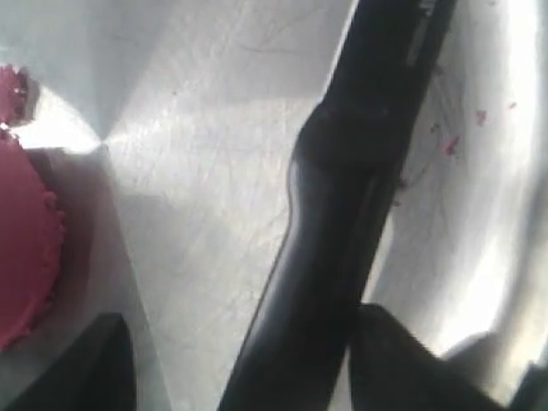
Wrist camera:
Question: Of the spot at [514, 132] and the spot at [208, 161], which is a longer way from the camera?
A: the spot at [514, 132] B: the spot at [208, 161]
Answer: B

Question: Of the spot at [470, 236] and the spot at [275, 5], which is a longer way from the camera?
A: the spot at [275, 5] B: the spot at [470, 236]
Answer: A

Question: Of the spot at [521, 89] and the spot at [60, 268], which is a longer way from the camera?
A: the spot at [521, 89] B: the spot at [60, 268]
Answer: B

